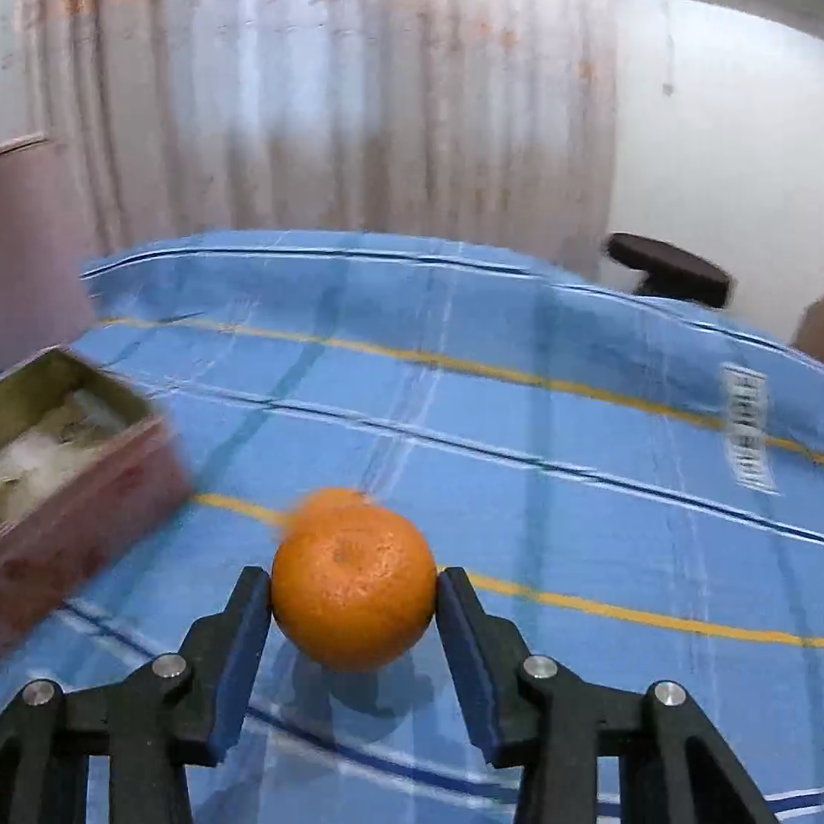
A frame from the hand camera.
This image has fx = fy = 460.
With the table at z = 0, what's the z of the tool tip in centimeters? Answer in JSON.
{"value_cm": 3.4}
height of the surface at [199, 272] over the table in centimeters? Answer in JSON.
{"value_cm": 3.4}
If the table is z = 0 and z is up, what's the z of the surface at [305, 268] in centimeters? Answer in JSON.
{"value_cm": 4.0}
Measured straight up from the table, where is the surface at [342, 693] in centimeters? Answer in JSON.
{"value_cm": 0.0}
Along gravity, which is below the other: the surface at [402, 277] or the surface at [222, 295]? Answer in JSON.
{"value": "surface at [222, 295]"}
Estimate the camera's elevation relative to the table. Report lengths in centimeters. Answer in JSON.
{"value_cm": 14.7}
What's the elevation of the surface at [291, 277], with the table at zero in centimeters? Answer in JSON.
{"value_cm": 3.3}
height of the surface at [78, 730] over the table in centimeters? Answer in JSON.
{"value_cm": 7.3}
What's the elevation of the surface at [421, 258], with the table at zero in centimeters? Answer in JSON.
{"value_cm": 5.2}
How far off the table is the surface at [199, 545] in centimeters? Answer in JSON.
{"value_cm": 0.0}
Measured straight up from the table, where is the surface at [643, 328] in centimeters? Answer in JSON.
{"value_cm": 4.4}
